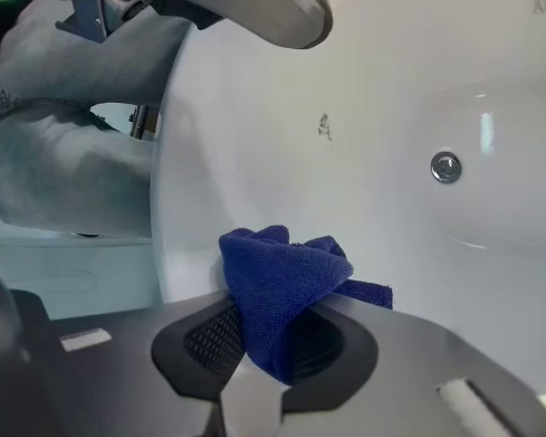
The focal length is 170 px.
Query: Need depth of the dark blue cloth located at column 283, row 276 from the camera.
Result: 81 millimeters
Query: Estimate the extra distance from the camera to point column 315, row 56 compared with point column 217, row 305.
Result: 96 millimeters
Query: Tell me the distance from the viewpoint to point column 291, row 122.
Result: 186 millimeters
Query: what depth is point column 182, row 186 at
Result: 141 millimeters
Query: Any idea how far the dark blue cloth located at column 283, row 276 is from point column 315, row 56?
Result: 280 millimeters
